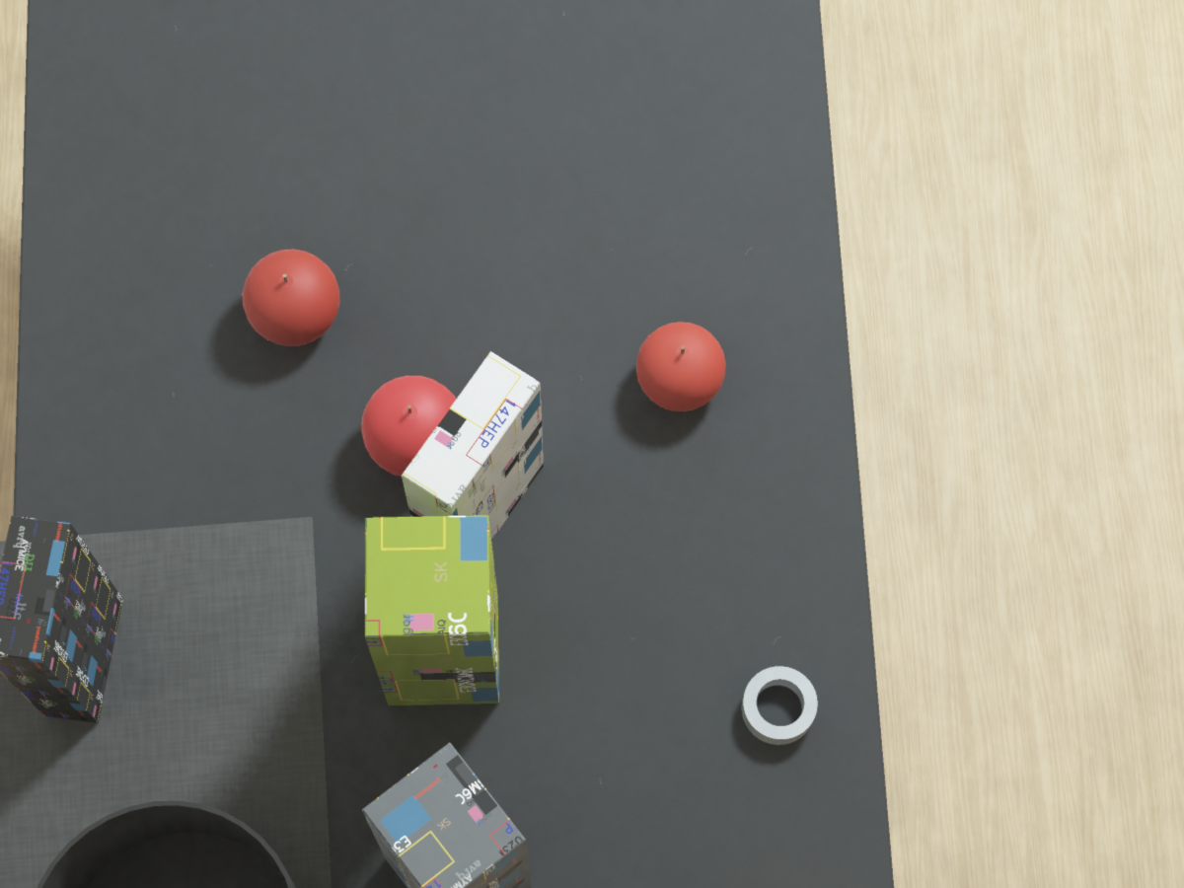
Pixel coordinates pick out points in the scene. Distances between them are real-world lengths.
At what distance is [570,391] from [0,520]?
80.8 centimetres

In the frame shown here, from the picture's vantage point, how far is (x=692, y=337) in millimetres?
1668

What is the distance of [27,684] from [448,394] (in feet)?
1.111

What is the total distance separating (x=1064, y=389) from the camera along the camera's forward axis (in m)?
2.353

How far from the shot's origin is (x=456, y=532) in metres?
1.477

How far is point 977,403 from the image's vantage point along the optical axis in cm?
234.8

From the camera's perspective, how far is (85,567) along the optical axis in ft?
5.060

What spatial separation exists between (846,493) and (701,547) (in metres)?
0.108

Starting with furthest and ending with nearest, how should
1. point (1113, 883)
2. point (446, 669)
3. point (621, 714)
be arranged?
point (1113, 883), point (621, 714), point (446, 669)

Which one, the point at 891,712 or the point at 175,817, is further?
the point at 891,712

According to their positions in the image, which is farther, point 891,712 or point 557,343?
point 891,712

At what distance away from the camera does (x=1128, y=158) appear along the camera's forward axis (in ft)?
7.968

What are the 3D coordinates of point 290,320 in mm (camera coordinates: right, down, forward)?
(-205, -84, 1672)

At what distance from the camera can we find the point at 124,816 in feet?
5.022

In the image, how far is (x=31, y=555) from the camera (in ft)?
4.862

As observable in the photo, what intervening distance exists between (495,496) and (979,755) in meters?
0.800

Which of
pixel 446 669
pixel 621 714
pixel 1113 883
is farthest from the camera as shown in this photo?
pixel 1113 883

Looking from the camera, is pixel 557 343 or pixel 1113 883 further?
pixel 1113 883

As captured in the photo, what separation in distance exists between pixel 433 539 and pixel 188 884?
0.311m

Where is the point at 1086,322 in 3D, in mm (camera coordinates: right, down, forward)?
(478, -118, 2375)

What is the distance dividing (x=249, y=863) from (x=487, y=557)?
29.4cm

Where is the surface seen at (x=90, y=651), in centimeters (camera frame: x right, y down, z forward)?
(-32.4, 13.4, 158.6)

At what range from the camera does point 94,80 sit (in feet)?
5.856
